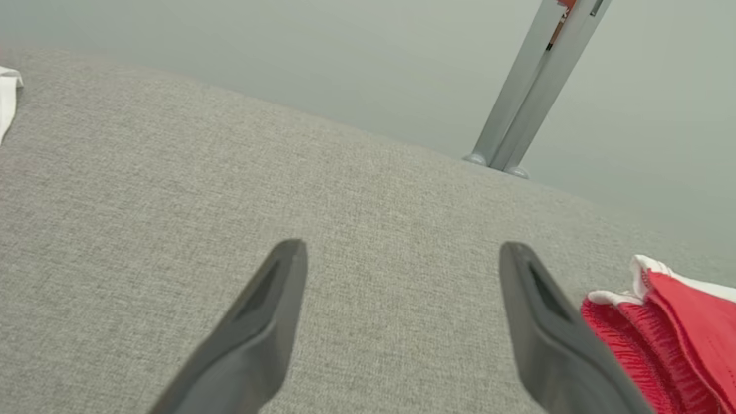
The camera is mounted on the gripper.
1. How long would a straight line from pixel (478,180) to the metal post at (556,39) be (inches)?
About 13.6in apart.
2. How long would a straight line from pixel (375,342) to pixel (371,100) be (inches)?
About 20.4in apart.
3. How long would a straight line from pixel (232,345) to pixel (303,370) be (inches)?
About 5.0in apart.
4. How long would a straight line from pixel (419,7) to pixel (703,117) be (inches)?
About 16.6in apart.
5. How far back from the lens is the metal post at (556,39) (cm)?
62.5cm from the camera.
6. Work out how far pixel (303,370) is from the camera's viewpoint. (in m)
Somewhere near 0.194m.
